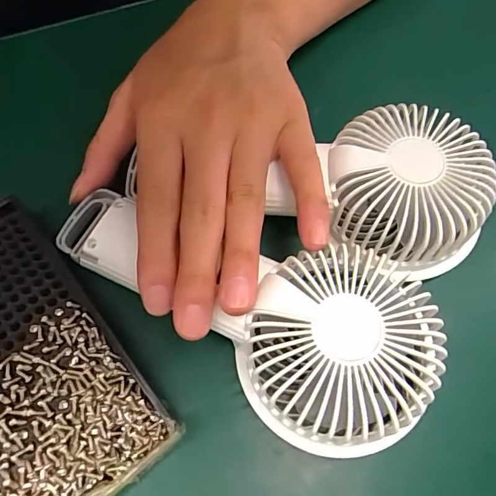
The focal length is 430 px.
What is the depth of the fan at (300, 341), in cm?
19.1
